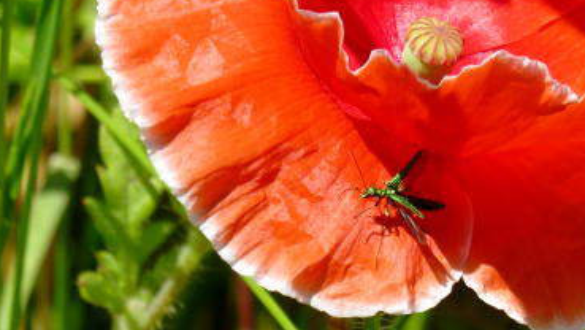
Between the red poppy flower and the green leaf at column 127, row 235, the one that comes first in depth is the red poppy flower.
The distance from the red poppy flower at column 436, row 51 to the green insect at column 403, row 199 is 1.7 centimeters.
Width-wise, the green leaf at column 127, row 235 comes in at 1.1 centimeters.
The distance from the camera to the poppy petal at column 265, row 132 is 26.7 centimeters.
